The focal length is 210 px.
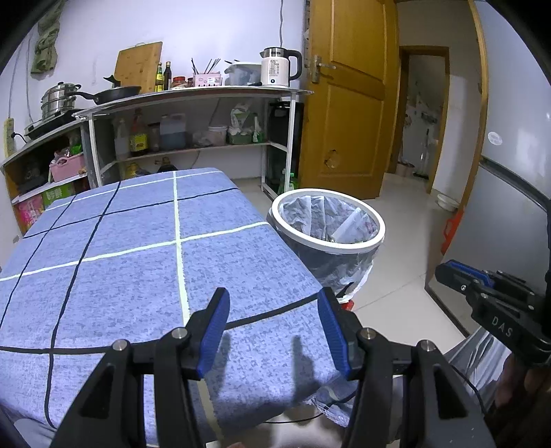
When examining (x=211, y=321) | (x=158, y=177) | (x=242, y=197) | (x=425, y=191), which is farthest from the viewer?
(x=425, y=191)

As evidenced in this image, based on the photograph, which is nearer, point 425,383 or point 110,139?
point 425,383

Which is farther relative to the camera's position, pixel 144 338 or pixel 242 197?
pixel 242 197

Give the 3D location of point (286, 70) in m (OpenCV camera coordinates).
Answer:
(0.069, -0.803, 0.792)

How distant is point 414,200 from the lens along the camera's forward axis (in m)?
1.745

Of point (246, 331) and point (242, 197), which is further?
point (242, 197)

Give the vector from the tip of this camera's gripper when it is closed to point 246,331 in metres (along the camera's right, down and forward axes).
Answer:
(-0.022, 0.049, 0.042)

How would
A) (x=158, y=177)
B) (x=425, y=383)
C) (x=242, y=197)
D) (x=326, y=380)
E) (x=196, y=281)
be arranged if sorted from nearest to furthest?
1. (x=425, y=383)
2. (x=326, y=380)
3. (x=196, y=281)
4. (x=242, y=197)
5. (x=158, y=177)

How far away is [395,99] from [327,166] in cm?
84.3

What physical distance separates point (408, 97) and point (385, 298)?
306.0 cm

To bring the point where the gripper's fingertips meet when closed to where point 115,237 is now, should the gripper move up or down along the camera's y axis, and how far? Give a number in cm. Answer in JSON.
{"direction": "up", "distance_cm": 3.3}

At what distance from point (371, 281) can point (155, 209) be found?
82.5 centimetres

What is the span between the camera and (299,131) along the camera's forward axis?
1.204m

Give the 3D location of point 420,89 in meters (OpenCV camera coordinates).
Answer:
(2.298, -2.280, 2.061)

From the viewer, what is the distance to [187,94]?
2.512ft

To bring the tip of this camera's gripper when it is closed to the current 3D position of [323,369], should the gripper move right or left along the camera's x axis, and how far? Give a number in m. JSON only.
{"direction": "right", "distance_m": 0.041}

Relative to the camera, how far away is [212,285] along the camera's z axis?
0.711 feet

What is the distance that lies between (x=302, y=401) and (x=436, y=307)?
2.899ft

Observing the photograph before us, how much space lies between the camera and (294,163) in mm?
1263

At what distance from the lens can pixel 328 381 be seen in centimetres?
14.0

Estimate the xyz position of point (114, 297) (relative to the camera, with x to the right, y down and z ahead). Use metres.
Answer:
(-0.174, 0.068, 0.179)

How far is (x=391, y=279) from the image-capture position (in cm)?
82.5

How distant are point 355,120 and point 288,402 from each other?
1465mm

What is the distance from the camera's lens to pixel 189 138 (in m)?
1.091

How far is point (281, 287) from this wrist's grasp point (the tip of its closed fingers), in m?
0.092

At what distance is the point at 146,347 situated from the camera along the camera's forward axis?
0.066m

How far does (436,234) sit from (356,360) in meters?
1.624
